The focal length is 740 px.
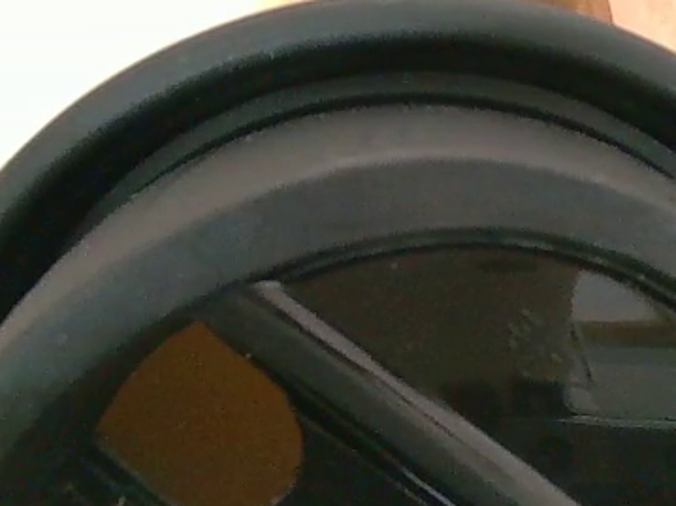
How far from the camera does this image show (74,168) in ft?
0.202

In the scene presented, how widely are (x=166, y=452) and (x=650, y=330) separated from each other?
0.037 meters

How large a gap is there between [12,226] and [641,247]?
4.9 cm

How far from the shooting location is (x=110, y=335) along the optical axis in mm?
52

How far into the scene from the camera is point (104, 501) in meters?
0.066

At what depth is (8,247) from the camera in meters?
0.064

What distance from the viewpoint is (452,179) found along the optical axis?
47mm

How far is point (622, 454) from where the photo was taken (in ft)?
0.181

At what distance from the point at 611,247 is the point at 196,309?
28 mm

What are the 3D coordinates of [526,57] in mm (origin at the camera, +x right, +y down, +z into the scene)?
(14, -15, 54)

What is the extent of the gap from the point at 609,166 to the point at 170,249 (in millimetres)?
30

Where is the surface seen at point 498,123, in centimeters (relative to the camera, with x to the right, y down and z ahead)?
(1.2, -1.0, 5.3)

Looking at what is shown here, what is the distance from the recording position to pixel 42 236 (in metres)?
0.065

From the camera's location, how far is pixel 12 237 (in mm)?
64

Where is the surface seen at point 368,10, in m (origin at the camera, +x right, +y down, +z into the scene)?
(0.002, -0.018, 0.055)

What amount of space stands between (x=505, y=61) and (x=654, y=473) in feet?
0.111

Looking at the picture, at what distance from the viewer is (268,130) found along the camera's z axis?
5.8cm

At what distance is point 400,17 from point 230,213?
0.020m
